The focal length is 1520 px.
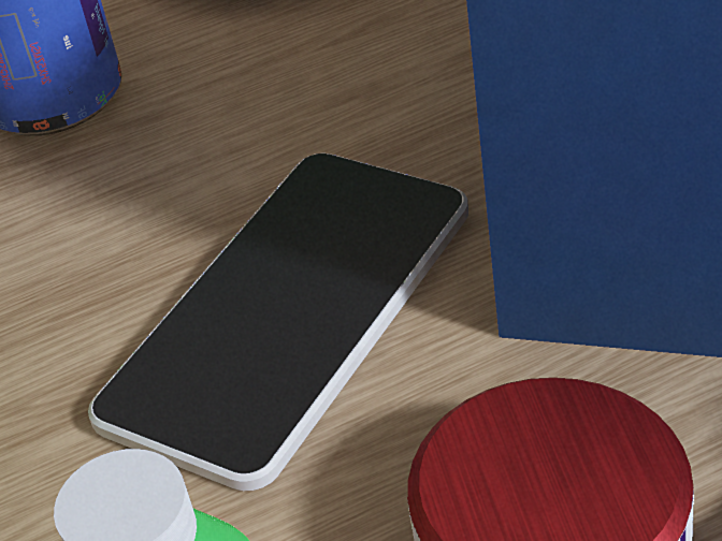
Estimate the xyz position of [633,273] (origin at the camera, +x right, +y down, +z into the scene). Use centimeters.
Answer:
(9.1, 0.1, 50.5)

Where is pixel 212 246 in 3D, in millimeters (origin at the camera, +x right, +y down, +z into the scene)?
(-59, -10, 599)

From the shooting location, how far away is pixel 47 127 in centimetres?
65.9

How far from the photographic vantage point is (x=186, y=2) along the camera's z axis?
0.730 meters

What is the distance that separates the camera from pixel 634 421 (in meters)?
0.462

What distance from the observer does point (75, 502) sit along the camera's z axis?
344mm

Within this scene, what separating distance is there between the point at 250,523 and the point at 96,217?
178 millimetres

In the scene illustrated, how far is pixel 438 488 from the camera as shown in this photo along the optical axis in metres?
0.453

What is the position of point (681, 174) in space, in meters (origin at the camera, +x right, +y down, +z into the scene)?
(0.100, -0.030, 0.471)

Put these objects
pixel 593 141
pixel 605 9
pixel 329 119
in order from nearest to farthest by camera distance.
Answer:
pixel 605 9, pixel 593 141, pixel 329 119

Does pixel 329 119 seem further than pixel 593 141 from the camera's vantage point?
Yes

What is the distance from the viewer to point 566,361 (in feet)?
1.741

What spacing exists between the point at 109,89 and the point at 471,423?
278 mm

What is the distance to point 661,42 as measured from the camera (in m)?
0.439

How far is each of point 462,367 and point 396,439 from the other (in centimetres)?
3.9

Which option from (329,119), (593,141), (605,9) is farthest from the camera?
(329,119)

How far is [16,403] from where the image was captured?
1.806 feet

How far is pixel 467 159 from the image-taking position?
618mm

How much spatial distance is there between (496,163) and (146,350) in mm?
150

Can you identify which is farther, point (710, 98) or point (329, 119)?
point (329, 119)

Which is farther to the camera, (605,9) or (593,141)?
(593,141)

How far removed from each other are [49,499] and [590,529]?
189mm

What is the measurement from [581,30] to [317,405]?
0.528 ft
